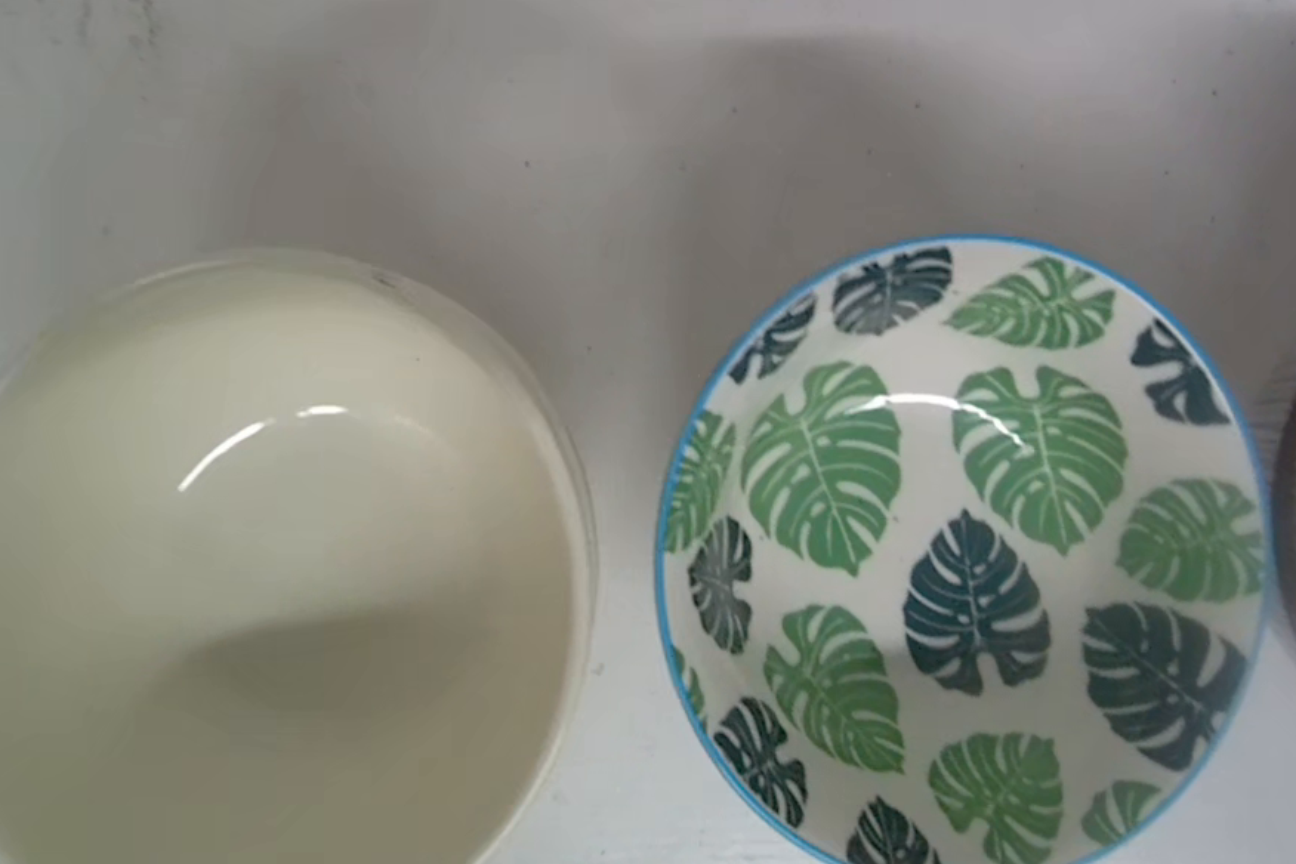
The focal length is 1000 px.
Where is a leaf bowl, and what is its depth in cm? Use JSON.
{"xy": [963, 555], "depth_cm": 23.9}
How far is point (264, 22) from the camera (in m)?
0.254
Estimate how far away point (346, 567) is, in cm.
22.5
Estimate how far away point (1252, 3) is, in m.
0.266
